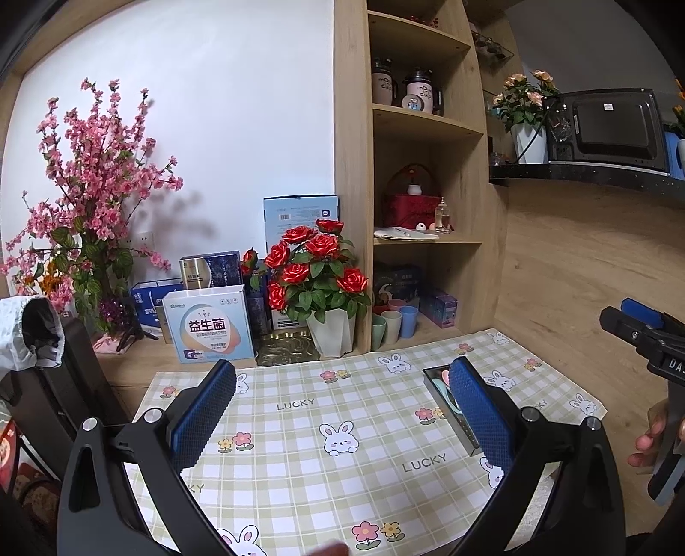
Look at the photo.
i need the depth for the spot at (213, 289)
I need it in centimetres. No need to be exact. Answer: roughly 77 cm
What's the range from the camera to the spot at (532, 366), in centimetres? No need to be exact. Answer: roughly 65 cm
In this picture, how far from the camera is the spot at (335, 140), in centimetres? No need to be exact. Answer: roughly 91 cm
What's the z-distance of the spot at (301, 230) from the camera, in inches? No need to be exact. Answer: roughly 27 in
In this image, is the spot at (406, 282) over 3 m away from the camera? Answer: nope
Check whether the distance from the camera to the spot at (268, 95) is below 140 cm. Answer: yep
